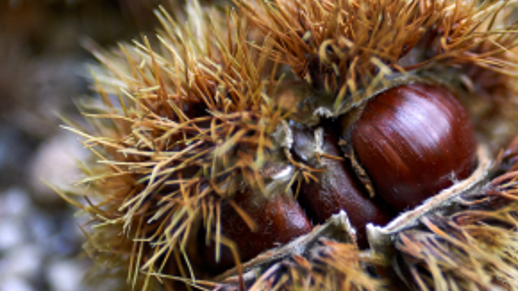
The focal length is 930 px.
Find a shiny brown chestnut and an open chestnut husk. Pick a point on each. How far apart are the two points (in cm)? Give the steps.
Shiny brown chestnut: pixel (413, 143), depth ~ 14.8 cm
Open chestnut husk: pixel (334, 186), depth ~ 15.1 cm
Offset across the image ~ 1.4 cm
Depth offset = 15.1 - 14.8 = 0.3 cm
Total distance = sqrt(offset across the image**2 + depth offset**2) = sqrt(1.4**2 + 0.3**2) = 1.4 cm
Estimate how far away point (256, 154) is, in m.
0.15
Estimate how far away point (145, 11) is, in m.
0.20
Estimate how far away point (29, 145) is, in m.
0.21
